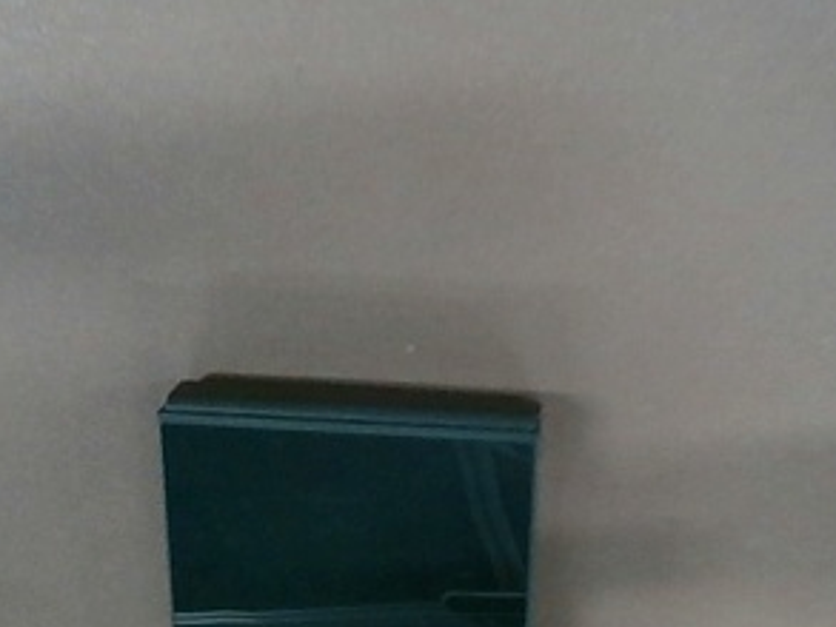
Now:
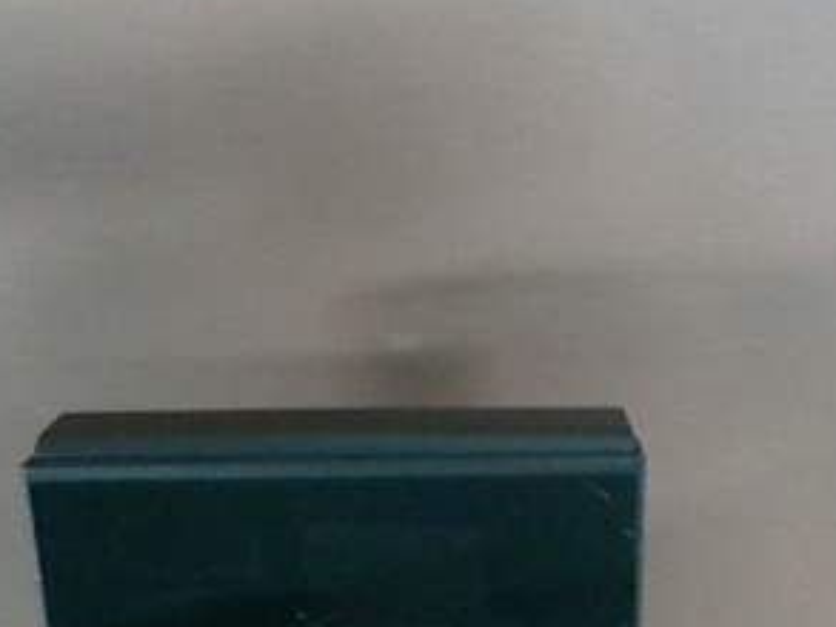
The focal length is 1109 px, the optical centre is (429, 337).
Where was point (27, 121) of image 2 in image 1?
out of view
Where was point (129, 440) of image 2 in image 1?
moved
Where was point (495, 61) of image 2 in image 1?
out of view
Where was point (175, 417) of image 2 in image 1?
moved
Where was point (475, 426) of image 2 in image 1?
moved
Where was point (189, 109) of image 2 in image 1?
out of view
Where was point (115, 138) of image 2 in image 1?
out of view
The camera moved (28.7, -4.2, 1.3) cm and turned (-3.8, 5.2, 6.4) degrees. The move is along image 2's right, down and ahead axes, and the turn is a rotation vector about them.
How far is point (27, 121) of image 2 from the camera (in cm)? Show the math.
In image 1: out of view, so can't triangulate
Estimated depth ≈ 17.2 cm
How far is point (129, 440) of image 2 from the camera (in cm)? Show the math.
In image 1: it moved, so can't triangulate
Estimated depth ≈ 12.2 cm
